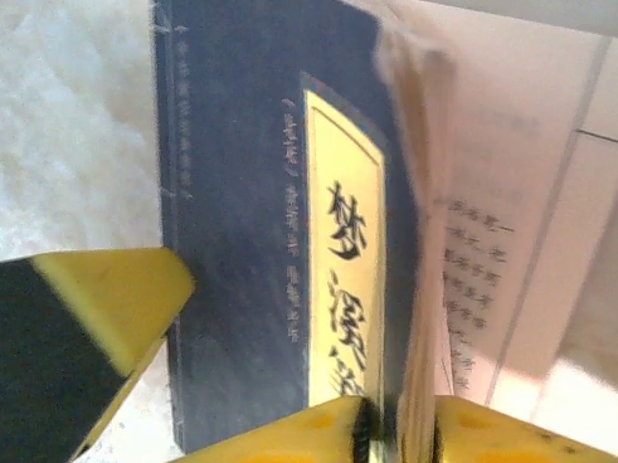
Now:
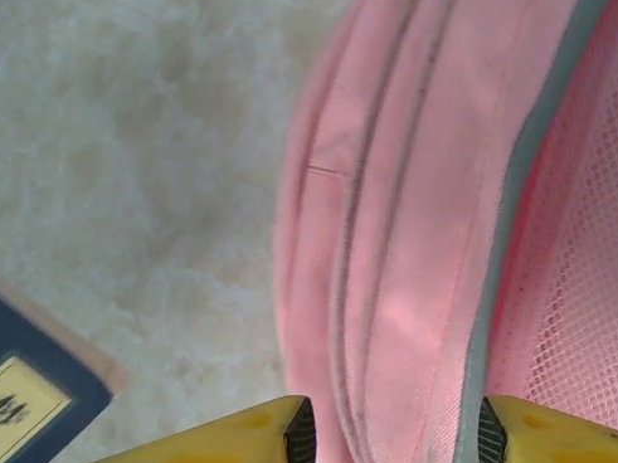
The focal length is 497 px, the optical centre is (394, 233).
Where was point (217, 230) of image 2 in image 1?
out of view
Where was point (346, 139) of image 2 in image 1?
out of view
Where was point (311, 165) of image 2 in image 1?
out of view
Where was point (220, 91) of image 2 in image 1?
out of view
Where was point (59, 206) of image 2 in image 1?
out of view
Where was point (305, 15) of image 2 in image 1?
out of view
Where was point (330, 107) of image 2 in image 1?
out of view
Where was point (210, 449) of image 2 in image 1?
on the gripper
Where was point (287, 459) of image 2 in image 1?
on the gripper
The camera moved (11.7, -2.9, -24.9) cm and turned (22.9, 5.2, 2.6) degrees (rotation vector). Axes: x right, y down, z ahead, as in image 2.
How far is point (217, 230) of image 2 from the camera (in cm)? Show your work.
Same point in image 1: out of view, so can't triangulate
Estimated depth ≈ 36.2 cm
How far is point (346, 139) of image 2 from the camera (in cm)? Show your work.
Same point in image 1: out of view, so can't triangulate
Estimated depth ≈ 19.0 cm
